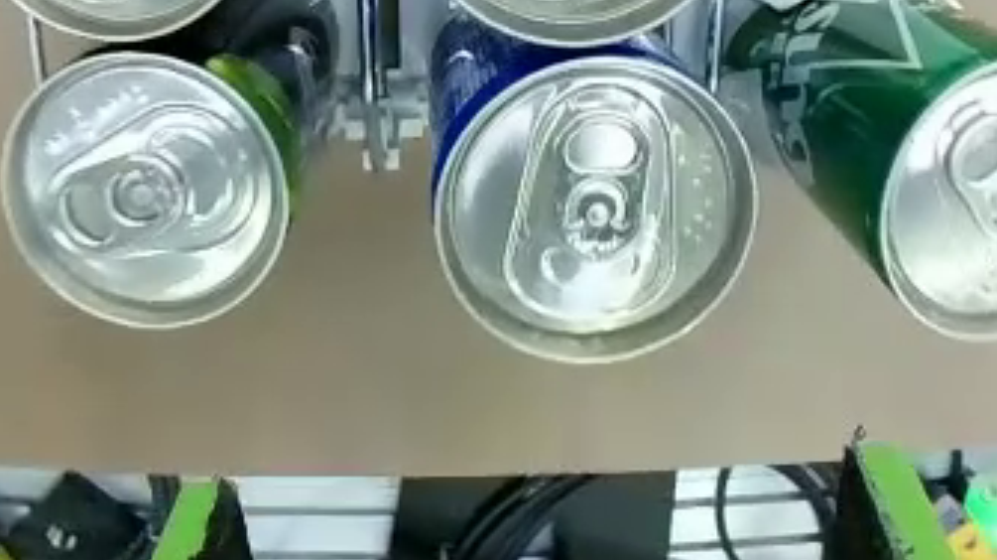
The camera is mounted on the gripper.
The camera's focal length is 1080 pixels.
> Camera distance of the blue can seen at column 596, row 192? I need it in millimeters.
164 mm
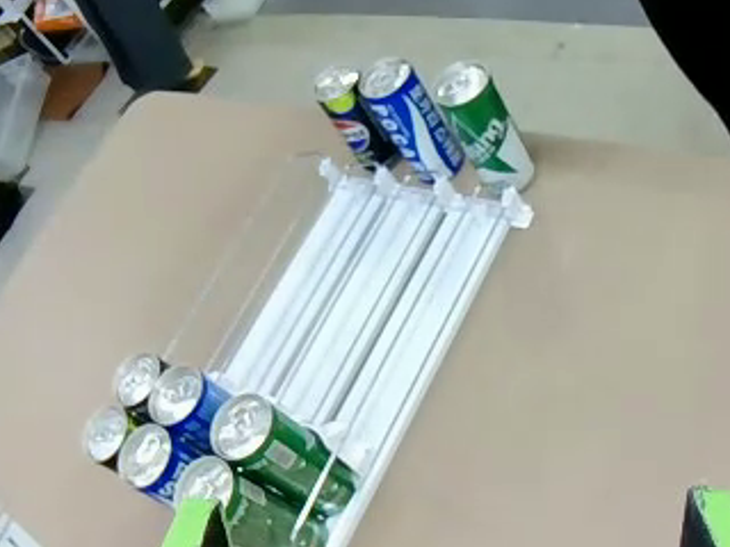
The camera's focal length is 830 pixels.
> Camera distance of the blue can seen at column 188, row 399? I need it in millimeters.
591 mm
